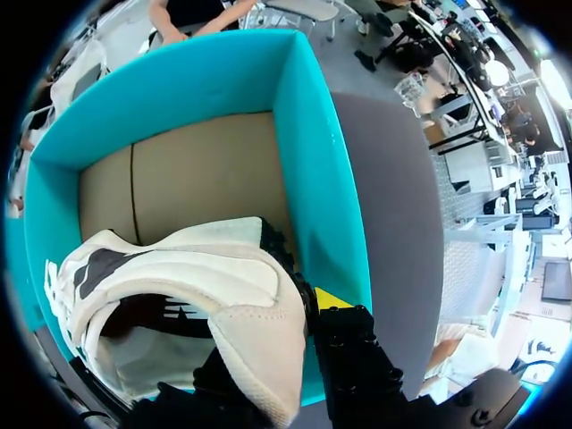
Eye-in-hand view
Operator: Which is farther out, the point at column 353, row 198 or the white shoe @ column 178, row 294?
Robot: the point at column 353, row 198
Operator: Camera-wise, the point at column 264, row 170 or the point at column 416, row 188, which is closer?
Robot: the point at column 264, row 170
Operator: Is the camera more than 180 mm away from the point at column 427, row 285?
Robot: yes
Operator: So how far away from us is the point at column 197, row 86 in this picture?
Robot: 131 mm
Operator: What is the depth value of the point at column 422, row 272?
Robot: 300 mm
